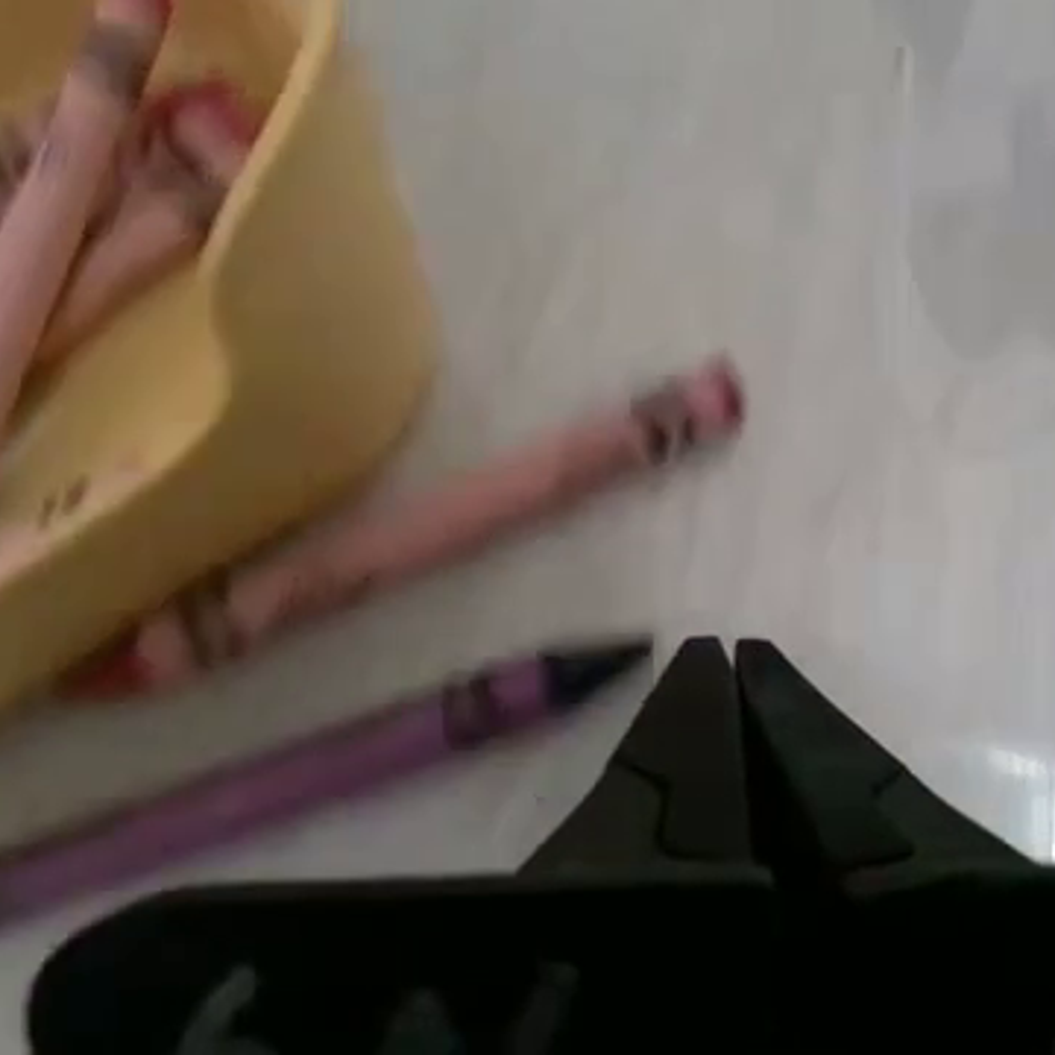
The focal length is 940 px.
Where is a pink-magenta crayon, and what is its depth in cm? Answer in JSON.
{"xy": [341, 567], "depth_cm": 15.0}
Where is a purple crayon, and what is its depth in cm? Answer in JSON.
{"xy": [256, 792], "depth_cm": 14.1}
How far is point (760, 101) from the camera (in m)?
0.186
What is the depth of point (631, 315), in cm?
17.2
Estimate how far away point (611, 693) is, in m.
0.148
